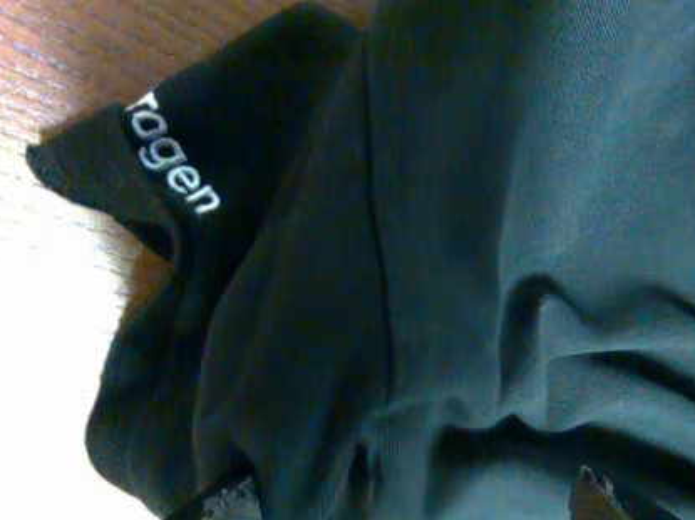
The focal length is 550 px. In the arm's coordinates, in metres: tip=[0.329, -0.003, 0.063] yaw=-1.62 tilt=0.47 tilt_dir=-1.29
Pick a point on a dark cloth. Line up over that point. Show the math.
Dark cloth: at (685, 253)
Spot straight below the gripper: (305, 346)
Error right in the image ~ 0.135 m
Error up in the image ~ 0.020 m
Image right, in the arm's axes = (cos(yaw), sin(yaw)) = (cos(-1.62), sin(-1.62)) = (-0.049, -0.999)
Image up, in the arm's axes = (-sin(yaw), cos(yaw)) = (0.999, -0.049)
Move = error right * image right + error up * image up = 0.135 * (-0.049, -0.999) + 0.020 * (0.999, -0.049) = (0.013, -0.136) m
Goal = tip + move = (0.329, -0.003) + (0.013, -0.136) = (0.342, -0.139) m
Length of the move = sqrt(0.013**2 + (-0.136)**2) = 0.137 m
Lined up before moving (within 0.02 m)? 0.137 >= 0.02, so no
